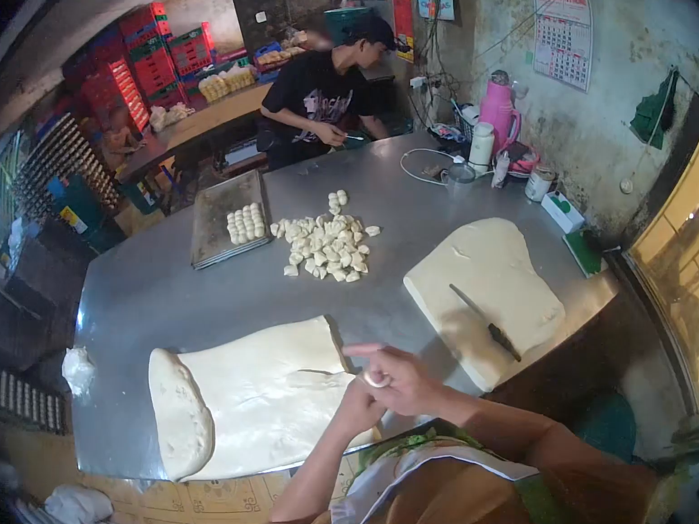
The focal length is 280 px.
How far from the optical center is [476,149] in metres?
0.99

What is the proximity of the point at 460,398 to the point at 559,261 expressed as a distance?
737 mm

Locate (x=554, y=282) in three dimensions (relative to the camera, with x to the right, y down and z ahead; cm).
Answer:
(66.2, 6.6, 71.7)

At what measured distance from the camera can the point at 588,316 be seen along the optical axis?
0.64 m

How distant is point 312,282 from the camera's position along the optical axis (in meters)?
0.87

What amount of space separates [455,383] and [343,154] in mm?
1082

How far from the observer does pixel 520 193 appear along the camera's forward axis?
3.189ft

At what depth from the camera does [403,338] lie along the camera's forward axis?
2.369 feet

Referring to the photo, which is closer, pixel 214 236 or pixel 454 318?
pixel 454 318

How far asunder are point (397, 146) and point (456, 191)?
18.10 inches

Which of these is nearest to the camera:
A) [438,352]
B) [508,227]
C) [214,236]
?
[438,352]

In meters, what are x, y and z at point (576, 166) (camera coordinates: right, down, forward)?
(0.926, -0.398, 0.807)

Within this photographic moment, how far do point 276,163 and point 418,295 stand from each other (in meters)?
0.93

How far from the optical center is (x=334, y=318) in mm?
803

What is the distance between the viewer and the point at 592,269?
0.74 metres

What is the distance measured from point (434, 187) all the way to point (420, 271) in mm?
362

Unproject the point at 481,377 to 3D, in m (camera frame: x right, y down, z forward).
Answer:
(0.341, 0.300, 0.616)

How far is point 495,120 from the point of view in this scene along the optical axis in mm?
928

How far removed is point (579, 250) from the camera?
31.41 inches

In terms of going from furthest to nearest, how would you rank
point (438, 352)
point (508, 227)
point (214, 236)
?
point (214, 236)
point (508, 227)
point (438, 352)

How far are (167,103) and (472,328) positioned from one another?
3250 millimetres

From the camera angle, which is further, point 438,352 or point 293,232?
point 293,232

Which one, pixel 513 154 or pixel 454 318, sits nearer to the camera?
pixel 454 318
